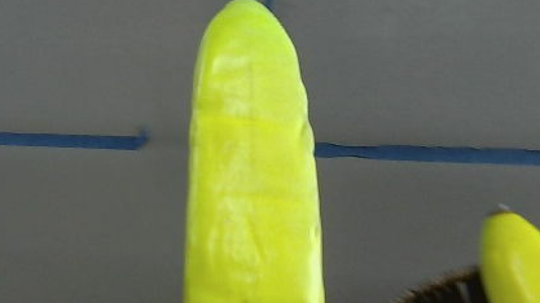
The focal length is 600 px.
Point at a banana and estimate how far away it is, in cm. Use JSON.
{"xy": [254, 297], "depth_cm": 12.8}
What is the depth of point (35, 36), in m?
0.49
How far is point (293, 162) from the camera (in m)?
0.14
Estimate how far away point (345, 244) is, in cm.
38.1
